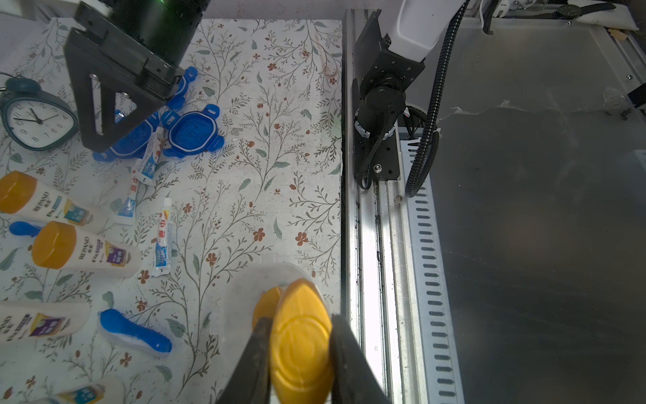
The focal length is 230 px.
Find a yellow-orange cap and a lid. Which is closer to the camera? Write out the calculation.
Yellow-orange cap: pixel (55, 243), depth ~ 21.9 cm
Lid: pixel (301, 373), depth ~ 6.8 cm
Compare the depths: 6.8 < 21.9
Answer: lid
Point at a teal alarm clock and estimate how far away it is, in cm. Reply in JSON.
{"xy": [50, 121], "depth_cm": 37.9}
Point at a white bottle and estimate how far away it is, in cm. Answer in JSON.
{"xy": [41, 322], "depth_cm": 25.0}
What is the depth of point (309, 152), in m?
0.385
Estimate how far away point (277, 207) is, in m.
0.350
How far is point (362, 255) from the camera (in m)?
0.320
